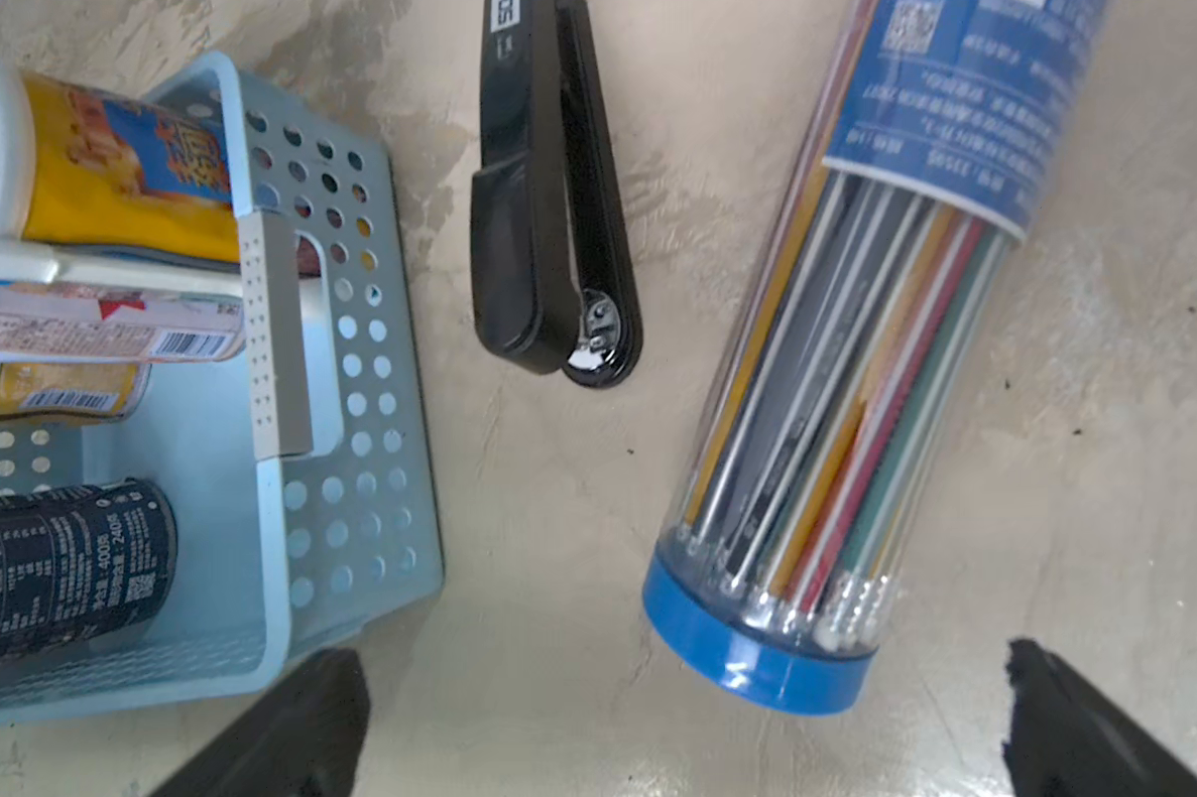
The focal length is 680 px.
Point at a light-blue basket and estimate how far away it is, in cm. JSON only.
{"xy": [306, 535], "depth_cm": 22.5}
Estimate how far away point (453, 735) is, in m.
0.284
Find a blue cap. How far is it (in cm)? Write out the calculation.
Position in the image: (797, 682)
Edge pixels: (643, 602), (856, 697)
Size in the image = √((856 − 643)² + (697 − 602)²) = 233 px
Actual size ≈ 6.0 cm
Depth = focal length × actual size ÷ size in the image = 680 × 6.0 ÷ 233 = 17.5 cm
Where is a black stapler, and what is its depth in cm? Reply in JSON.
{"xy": [555, 292], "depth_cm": 22.1}
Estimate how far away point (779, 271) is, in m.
0.195
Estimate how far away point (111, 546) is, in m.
0.341
